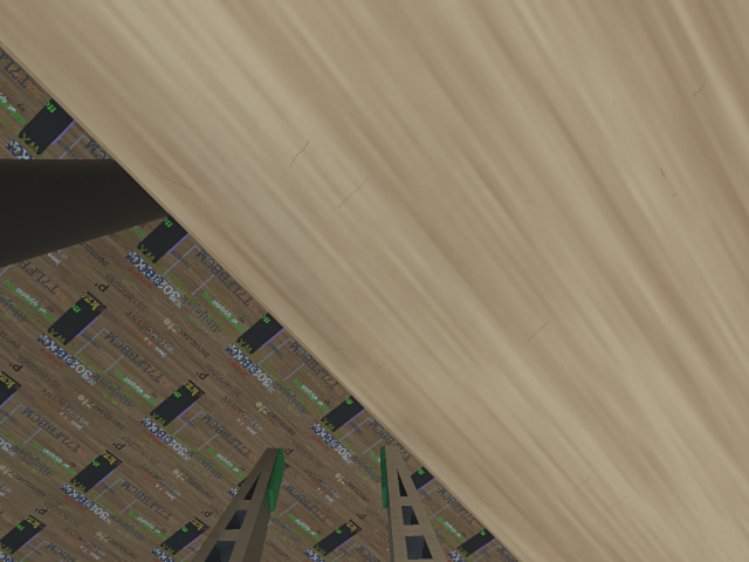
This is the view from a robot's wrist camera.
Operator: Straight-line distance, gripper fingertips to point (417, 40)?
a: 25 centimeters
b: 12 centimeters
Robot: b
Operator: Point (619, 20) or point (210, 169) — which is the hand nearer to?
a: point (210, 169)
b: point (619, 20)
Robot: a
